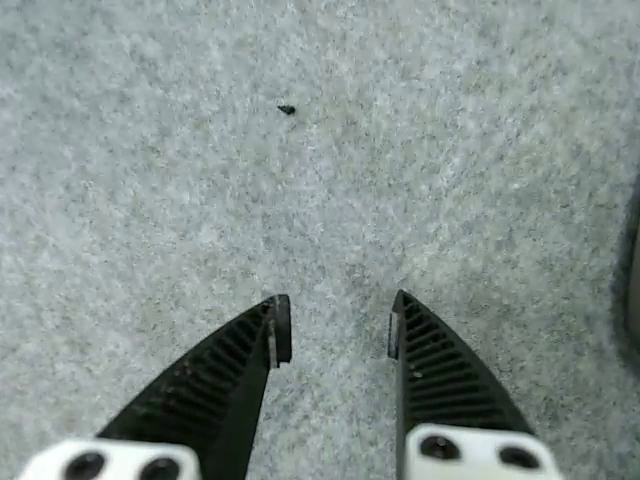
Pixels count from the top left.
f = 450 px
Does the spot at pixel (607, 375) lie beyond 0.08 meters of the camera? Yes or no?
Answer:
Yes
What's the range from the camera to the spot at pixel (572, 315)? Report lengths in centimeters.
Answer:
16.1
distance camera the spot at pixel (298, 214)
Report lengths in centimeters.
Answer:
16.9
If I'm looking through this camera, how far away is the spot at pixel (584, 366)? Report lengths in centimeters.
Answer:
16.1
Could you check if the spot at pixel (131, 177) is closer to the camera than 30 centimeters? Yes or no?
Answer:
Yes
